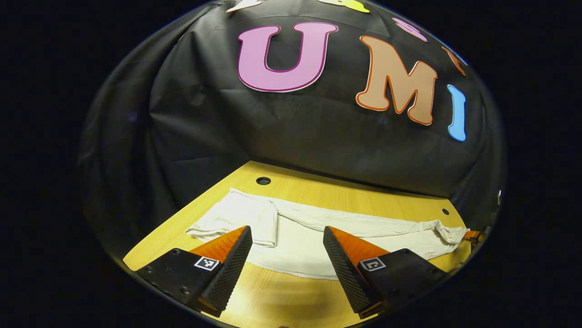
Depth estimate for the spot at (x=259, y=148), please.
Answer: 21.0 inches
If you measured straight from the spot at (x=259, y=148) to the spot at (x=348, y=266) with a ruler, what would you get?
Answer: 20.2 inches
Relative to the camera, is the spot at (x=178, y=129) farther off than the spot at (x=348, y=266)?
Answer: yes
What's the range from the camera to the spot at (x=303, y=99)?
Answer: 14.4 inches
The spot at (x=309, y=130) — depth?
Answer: 16.9 inches
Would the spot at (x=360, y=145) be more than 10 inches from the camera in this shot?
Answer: yes
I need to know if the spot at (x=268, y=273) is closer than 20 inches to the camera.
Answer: yes
